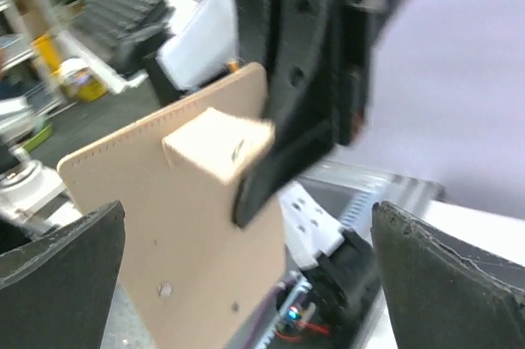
**Which way is the tan cover at 202,266 from the gripper, left or right?**
Left

**In the direction the gripper is pointing, how far off is the tan cover at 202,266?**
12 millimetres

